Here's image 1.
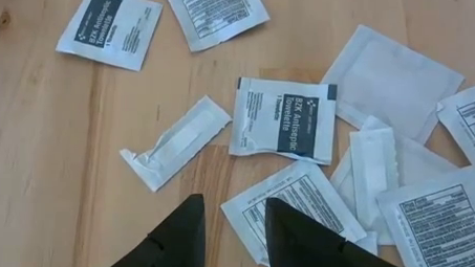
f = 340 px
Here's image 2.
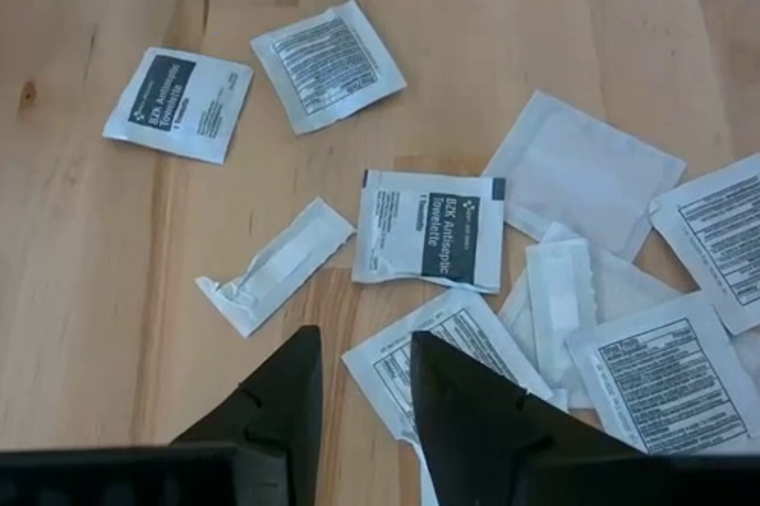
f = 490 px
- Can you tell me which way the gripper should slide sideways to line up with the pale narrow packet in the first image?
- Left.
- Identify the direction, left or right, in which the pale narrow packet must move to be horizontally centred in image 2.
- Right.
